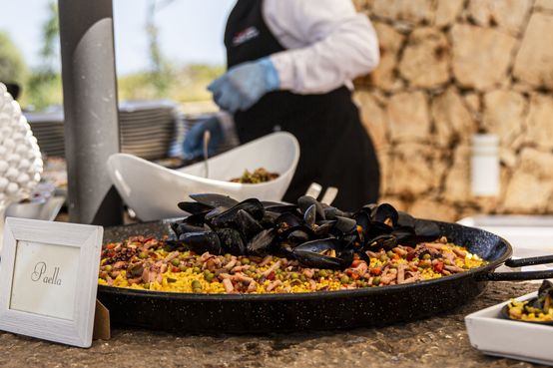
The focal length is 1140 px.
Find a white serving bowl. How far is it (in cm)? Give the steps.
Pixel: (190, 180)
Edges: (118, 191), (297, 160)
Size in the image = sqrt((297 - 118)^2 + (191 - 160)^2) = 182 px
Actual size: about 24.9 cm
Distance from the camera = focal length * actual size / size in the image = 1140 * 24.9 / 182 = 156.0 cm
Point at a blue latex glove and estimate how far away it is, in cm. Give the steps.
Pixel: (245, 85)
Edges: (214, 100), (276, 70)
Size in the image = sqrt((276 - 214)^2 + (100 - 70)^2) = 69 px
Actual size: about 14.8 cm
Distance from the camera = focal length * actual size / size in the image = 1140 * 14.8 / 69 = 244.5 cm
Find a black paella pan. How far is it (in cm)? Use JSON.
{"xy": [321, 303], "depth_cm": 109.3}
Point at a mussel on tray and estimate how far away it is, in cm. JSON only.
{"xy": [548, 307], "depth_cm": 104.7}
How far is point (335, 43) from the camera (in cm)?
251.3
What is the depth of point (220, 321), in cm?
110.6
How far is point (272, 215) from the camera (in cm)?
122.9
